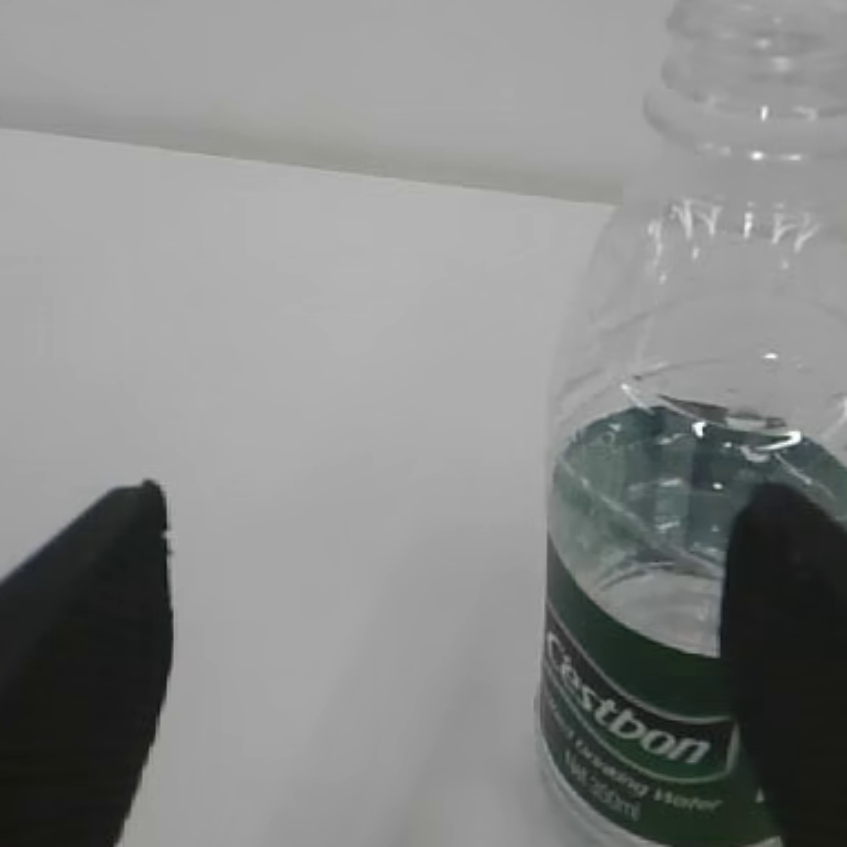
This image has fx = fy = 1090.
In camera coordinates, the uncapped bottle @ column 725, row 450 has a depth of 6.5 inches.
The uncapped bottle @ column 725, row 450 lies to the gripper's right.
